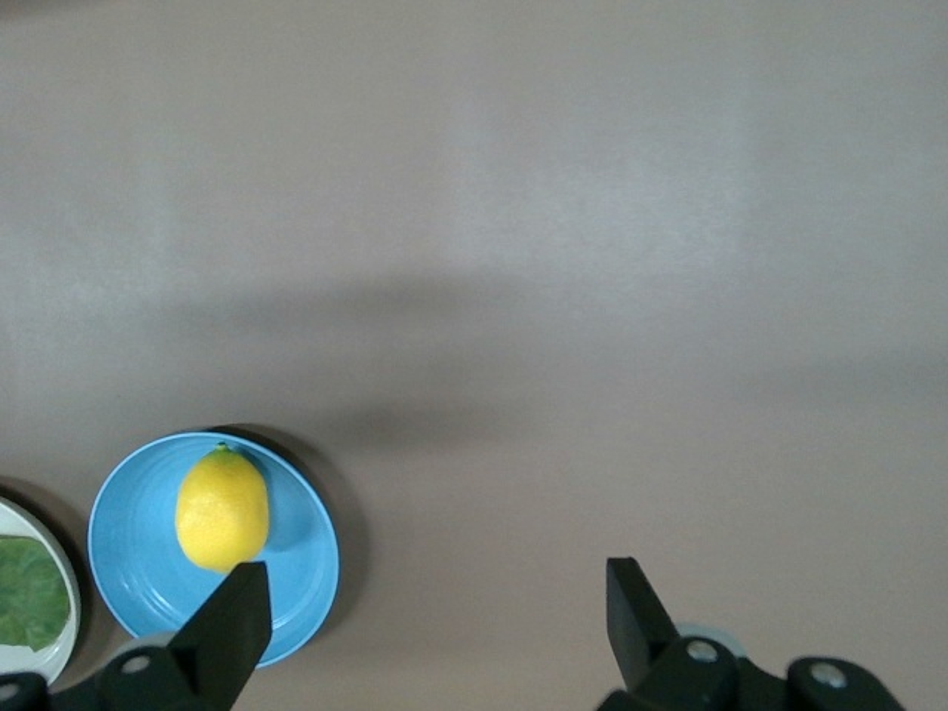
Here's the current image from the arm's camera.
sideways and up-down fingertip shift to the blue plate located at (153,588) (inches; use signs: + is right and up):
-10, -6
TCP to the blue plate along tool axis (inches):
11
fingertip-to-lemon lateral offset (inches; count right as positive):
-6
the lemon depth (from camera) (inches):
16
